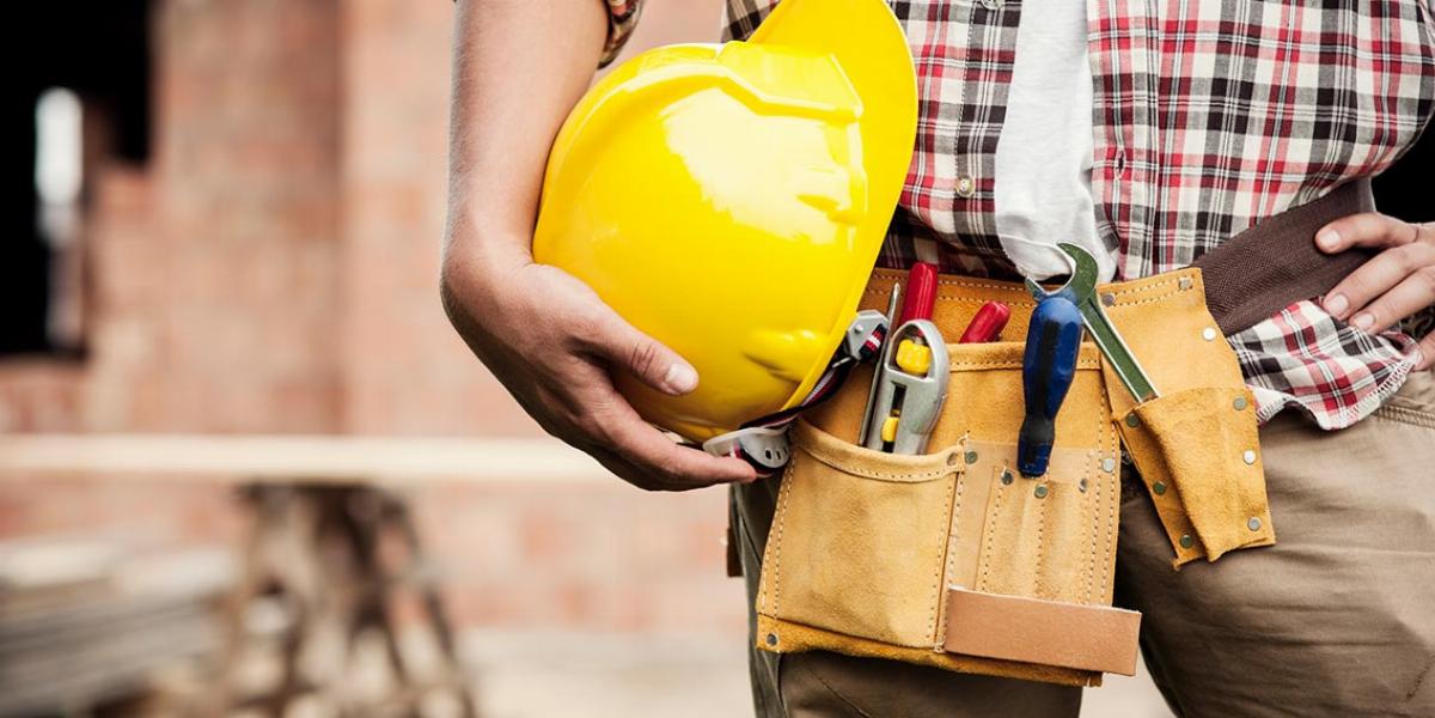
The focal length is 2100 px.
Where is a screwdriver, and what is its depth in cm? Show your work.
Position in the image: (1046, 378)
Endpoints: (1029, 476), (1061, 293)
Size in pixels = sqrt((1061 - 1029)^2 + (476 - 293)^2) = 186 px
Real size ≈ 10.5 cm
Depth = focal length * real size / size in pixels = 2100 * 10.5 / 186 = 118.5 cm
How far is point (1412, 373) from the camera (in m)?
1.243
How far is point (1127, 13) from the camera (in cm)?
121.0
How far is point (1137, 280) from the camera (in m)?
1.213
